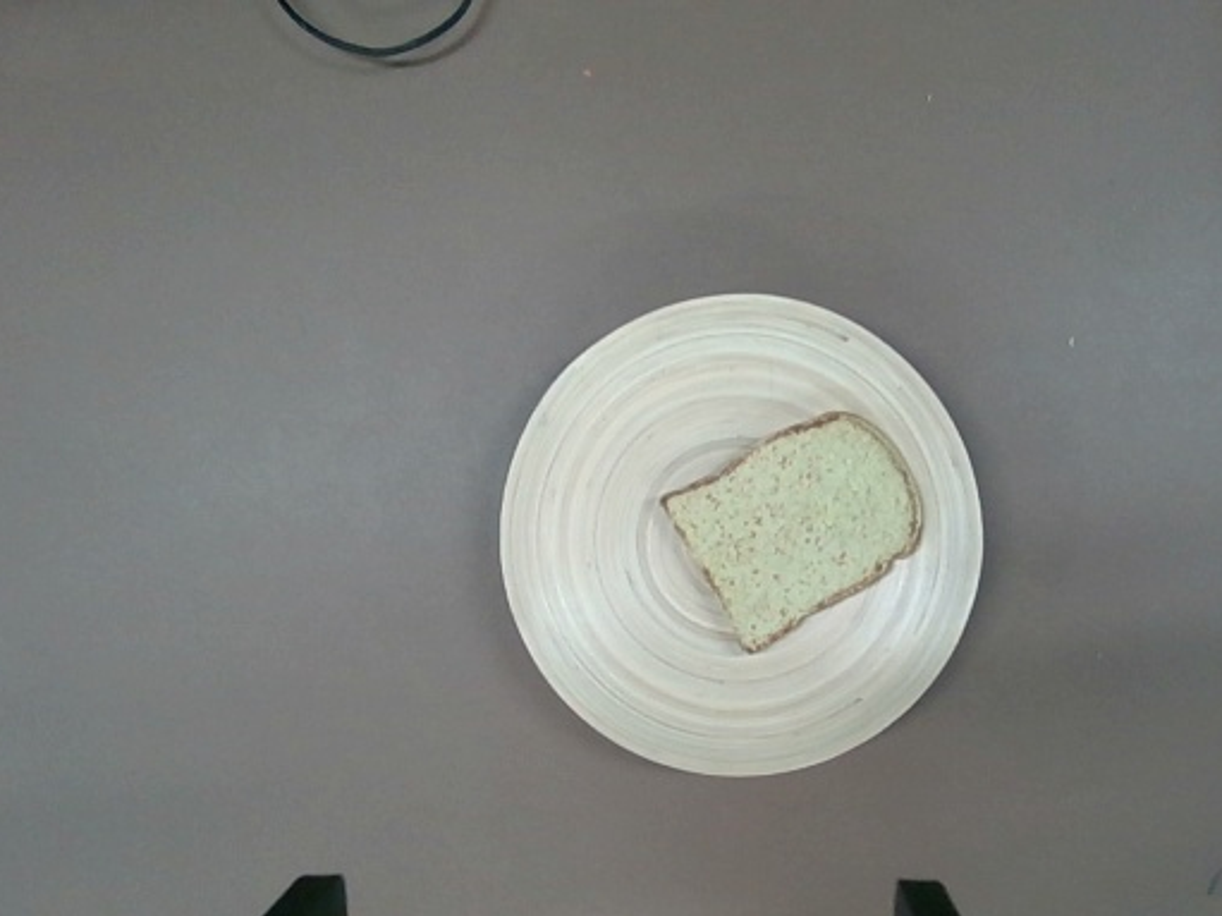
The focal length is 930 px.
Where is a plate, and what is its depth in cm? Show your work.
Pixel: (697, 381)
Edges: (525, 643), (955, 428)
Span in the image = √((955 - 525)² + (643 - 428)²) = 481 px
Actual span ≈ 30.3 cm
Depth = focal length × actual span / span in the image = 930 × 30.3 / 481 = 58.6 cm
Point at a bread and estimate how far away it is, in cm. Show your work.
Pixel: (802, 524)
Edges: (707, 576), (905, 464)
Span in the image = √((905 - 707)² + (576 - 464)²) = 227 px
Actual span ≈ 14.2 cm
Depth = focal length × actual span / span in the image = 930 × 14.2 / 227 = 58.2 cm
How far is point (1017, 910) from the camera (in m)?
0.64
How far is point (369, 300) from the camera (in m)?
0.62
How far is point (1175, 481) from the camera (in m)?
0.60
